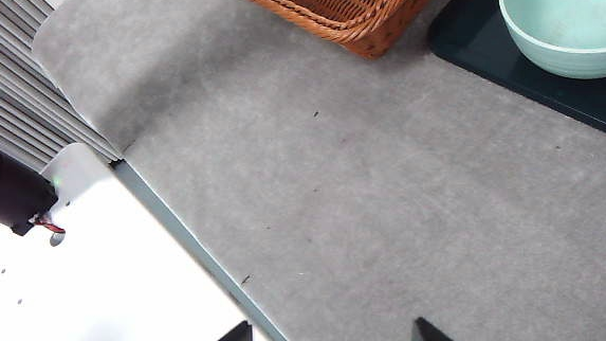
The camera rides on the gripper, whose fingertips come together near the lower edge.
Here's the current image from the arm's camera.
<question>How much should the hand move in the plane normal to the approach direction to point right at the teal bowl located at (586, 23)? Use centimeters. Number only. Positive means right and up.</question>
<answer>(+19, +8)</answer>
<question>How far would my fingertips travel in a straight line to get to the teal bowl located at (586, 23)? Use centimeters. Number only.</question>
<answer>35</answer>
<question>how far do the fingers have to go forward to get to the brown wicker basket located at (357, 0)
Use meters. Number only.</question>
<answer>0.39</answer>
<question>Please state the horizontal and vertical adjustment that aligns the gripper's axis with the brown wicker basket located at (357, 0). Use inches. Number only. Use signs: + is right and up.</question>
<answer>(+1, +4)</answer>
